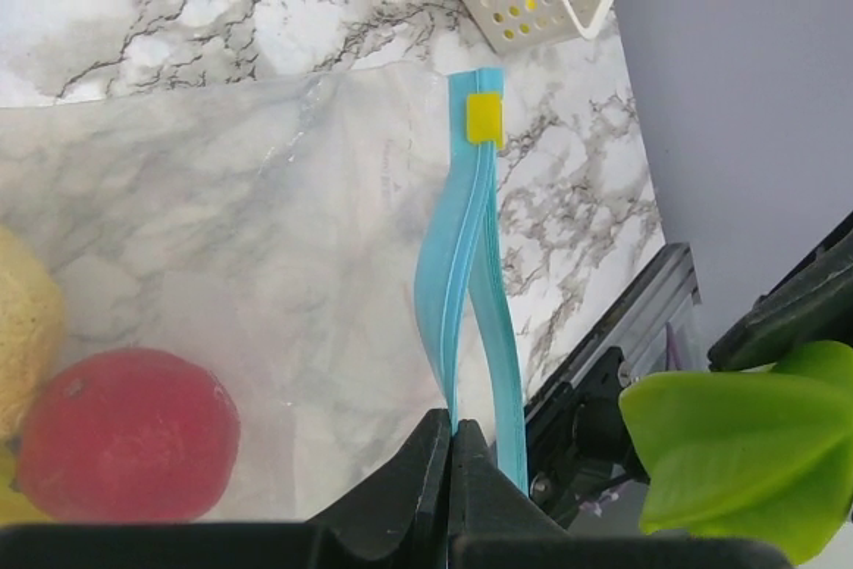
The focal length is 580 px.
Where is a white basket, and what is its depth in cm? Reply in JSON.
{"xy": [514, 25], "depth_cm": 43.2}
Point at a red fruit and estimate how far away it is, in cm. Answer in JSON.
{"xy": [132, 432], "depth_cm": 22.3}
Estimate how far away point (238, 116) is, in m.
0.317
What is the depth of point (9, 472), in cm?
22.2
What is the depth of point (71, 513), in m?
0.225
